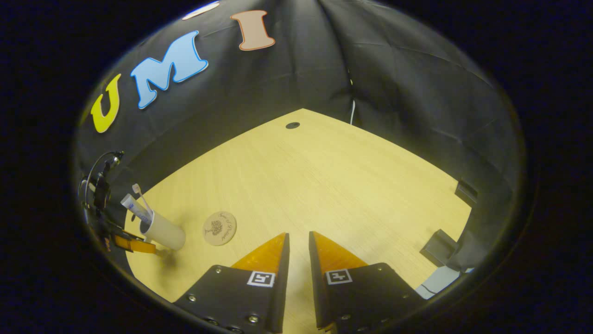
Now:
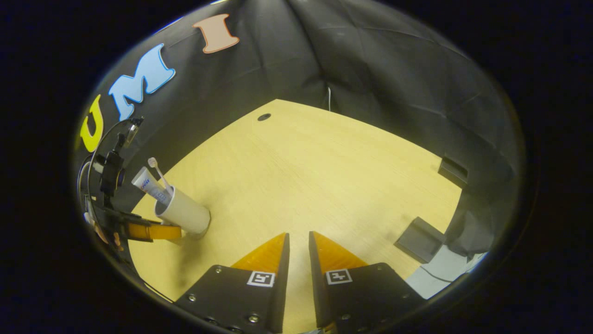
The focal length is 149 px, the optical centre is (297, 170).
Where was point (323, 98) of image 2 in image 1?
[347, 112]
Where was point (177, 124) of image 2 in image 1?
[201, 118]
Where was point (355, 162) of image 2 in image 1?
[382, 178]
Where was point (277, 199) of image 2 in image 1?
[307, 207]
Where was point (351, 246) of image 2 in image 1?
[375, 255]
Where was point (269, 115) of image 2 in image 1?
[298, 124]
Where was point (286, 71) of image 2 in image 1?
[316, 82]
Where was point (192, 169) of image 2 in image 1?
[212, 166]
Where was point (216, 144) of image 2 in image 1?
[240, 145]
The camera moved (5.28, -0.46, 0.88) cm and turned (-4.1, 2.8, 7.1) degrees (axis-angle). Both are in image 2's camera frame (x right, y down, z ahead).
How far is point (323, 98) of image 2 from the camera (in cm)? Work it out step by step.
In image 1: (347, 112)
Lens distortion: too large to triangulate
Depth by eye ≈ 67.3 cm
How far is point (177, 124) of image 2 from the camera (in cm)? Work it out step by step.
In image 1: (201, 118)
Lens distortion: too large to triangulate
Depth by eye ≈ 42.8 cm
